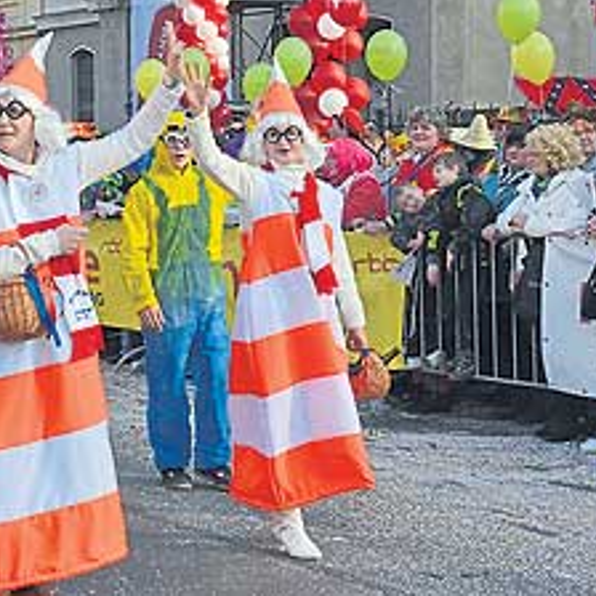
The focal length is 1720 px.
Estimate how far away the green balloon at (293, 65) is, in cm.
1288.3
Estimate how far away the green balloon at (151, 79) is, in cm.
1368.8
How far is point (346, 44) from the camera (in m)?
12.844
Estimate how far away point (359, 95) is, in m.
12.680
